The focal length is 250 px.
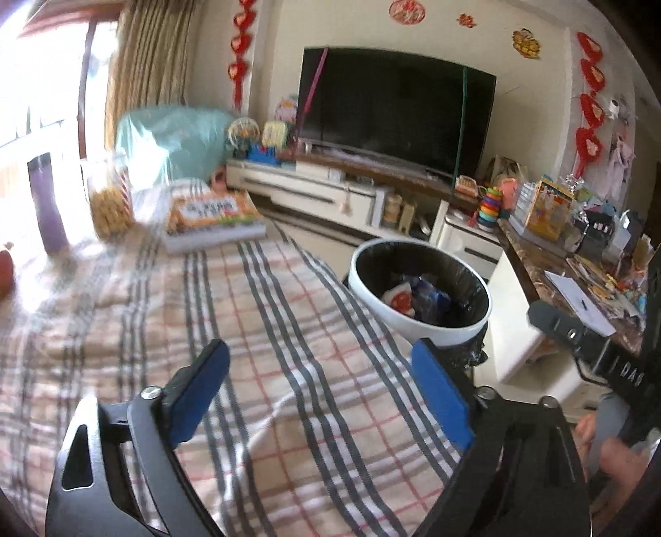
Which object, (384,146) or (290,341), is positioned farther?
(384,146)

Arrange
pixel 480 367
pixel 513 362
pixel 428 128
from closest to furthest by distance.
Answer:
1. pixel 513 362
2. pixel 480 367
3. pixel 428 128

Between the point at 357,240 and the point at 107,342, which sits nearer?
the point at 107,342

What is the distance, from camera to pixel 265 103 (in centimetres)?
174.0

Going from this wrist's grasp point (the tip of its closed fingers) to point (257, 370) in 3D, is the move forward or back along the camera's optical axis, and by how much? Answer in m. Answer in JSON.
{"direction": "forward", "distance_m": 0.074}

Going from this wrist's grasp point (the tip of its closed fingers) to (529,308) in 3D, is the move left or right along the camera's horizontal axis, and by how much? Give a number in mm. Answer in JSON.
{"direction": "right", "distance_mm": 139}

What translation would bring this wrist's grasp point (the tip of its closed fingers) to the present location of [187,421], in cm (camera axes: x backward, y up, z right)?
(6.6, -1.4, -4.2)

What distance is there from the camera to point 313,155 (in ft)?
4.772

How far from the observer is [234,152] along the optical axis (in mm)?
1731

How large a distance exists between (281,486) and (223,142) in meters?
2.009

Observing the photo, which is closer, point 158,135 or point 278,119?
point 158,135

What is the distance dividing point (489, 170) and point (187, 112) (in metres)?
2.281

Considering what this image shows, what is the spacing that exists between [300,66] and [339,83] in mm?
505

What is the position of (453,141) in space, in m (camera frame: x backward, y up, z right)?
(-1.117, 0.712, 0.736)

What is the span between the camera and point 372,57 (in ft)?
3.533

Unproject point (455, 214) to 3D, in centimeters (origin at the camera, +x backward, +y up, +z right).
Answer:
(-123.2, 31.6, 75.0)

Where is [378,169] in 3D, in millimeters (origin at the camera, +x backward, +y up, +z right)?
(-1314, 568, 335)

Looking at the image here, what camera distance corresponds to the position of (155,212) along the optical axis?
0.441 metres

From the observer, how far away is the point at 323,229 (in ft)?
5.220

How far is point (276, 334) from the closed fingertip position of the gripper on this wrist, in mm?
120

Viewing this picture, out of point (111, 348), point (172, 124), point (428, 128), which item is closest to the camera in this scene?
point (111, 348)

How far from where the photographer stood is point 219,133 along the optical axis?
1606 mm

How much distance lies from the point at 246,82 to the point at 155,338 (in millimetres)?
2162

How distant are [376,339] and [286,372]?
9.1cm

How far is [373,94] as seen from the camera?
47.56 inches

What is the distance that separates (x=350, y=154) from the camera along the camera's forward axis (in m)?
1.482

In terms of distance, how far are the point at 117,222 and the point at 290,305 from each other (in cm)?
37.1
